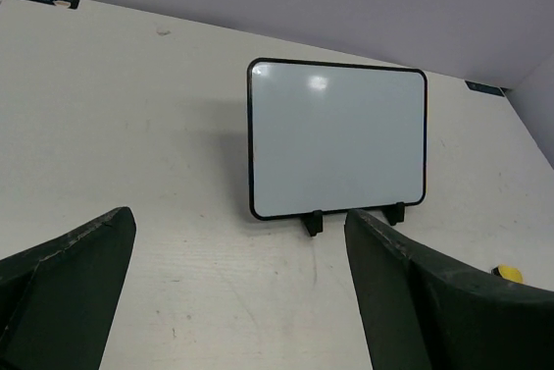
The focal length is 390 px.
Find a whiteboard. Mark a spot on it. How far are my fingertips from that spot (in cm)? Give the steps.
Where the fingertips would meet: at (237, 217), depth: about 14.9 cm
Whiteboard: at (338, 130), depth: about 54.1 cm
Ahead = object depth - fingertip depth = 54.1 - 14.9 = 39.2 cm
Right of the fingertips: about 12.8 cm
Down from the fingertips: about -7.8 cm
Straight-line distance = sqrt(ahead^2 + right^2 + down^2) = sqrt(39.2^2 + 12.8^2 + (-7.8)^2) = 42.0 cm
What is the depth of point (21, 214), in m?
0.45
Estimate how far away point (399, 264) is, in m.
0.09
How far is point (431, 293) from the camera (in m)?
0.08
